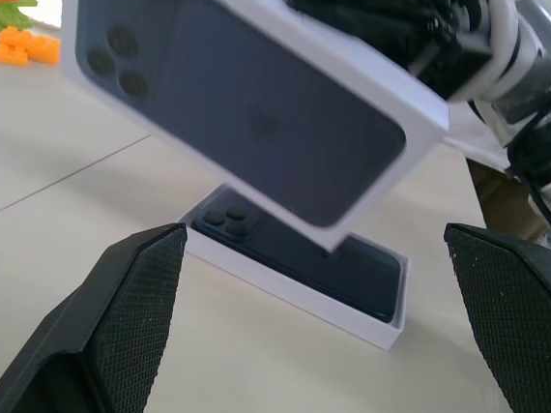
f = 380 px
How far back from the lens is the point at <304, 72>? (in cm) Digits only.
14.9
What's the z-distance of the point at <101, 71> from the camera? (in cm) Digits only.
18.3
Estimate the camera's range to the point at <391, 119>. (in cm) Digits only.
14.8
Where along the depth axis is the point at <386, 191>, counting from the camera? (in cm) Digits only.
16.8
Seen from the camera, which is farther off, the point at <267, 134> or the point at <506, 89>?
point at <506, 89>
The point at <292, 371> is how far from the camera? (in cm) Digits only.
22.1
What's the spatial distance between the point at <101, 71> and the point at <304, 72>? (in cm) Digits only.
10.1
